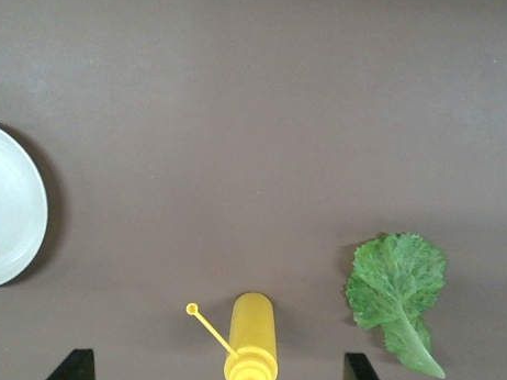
Input: I need the 3D location of the yellow sauce bottle in the camera's coordinate frame (x right, y up, z backward). What is it in mm?
Output: (1, -124, -375)
Input: Taking the point where the gripper's fingers meet when closed as the origin, give the x, y, z location of the lettuce in mm along the camera axes, x right, y up, z backward.
Output: (175, -25, -317)
